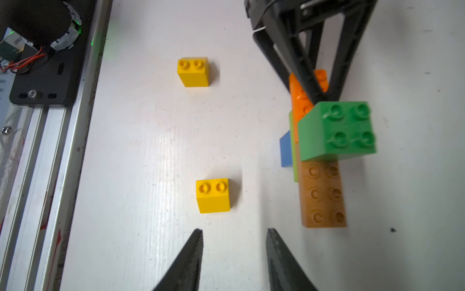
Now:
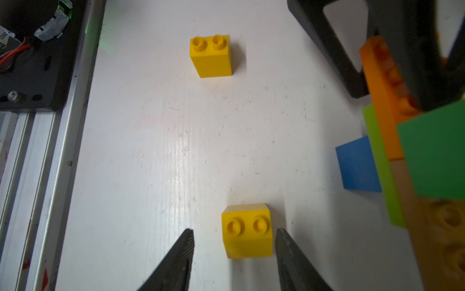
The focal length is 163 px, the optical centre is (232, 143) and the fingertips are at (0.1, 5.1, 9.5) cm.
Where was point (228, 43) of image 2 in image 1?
[206, 64]
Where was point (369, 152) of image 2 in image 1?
[290, 140]
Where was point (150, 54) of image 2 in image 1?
[145, 66]
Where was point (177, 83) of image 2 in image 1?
[167, 90]
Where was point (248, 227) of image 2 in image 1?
[212, 188]
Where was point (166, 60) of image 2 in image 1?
[158, 72]
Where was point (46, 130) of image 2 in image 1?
[58, 121]
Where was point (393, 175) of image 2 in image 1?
[296, 153]
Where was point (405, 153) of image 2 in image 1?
[300, 139]
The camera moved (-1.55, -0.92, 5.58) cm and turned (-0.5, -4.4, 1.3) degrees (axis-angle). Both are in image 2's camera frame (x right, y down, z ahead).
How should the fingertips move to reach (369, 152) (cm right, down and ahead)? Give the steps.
Match in image 1: (290, 140)
Lens distortion: small
Without the rotation = (290, 140) rotated by (0.5, 4.4, -1.3) degrees = (304, 137)
Parallax in x = 304 - 369 = -65 px
Pixels from centre = 304 - 232 = 72 px
Depth = (focal length * move right - pixels from centre * move ahead) / parallax = (163 * (-1.55) - 72 * 5.58) / (-65) = (-252.65 - 401.76) / (-65) = -654.41 / (-65) = 10.1 cm
Right of the camera = (x - centre x) * depth / focal length = (369 - 232) * 10.1 / 163 = 8.5 cm
Down from the camera = (y - centre y) * depth / focal length = (152 - 143) * 10.1 / 163 = 0.6 cm
Offset = (right, down, depth) - fingertips = (8.5, 0.6, 10.1) - (0.1, 5.1, 9.5) = (8.4, -4.5, 0.6) cm
Is that point where the fingertips would close? no
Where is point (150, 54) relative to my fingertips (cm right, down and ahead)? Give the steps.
Match in image 1: (145, 66)
Lens distortion: small
Without the rotation = (145, 66) rotated by (0.5, 4.4, -1.3) degrees = (159, 69)
Parallax in y = 69 - 54 = 15 px
Pixels from centre = 69 - 143 = -74 px
Depth = (focal length * move down - pixels from centre * move ahead) / parallax = (163 * (-0.92) - (-74) * 5.58) / 15 = (-149.96 - (-412.92)) / 15 = 262.96 / 15 = 17.5 cm
Right of the camera: about -8.9 cm
Down from the camera: about -8.9 cm
Offset = (right, down, depth) - fingertips = (-8.9, -8.9, 17.5) - (0.1, 5.1, 9.5) = (-9.0, -14.0, 8.0) cm
Is that point where the fingertips would close? no
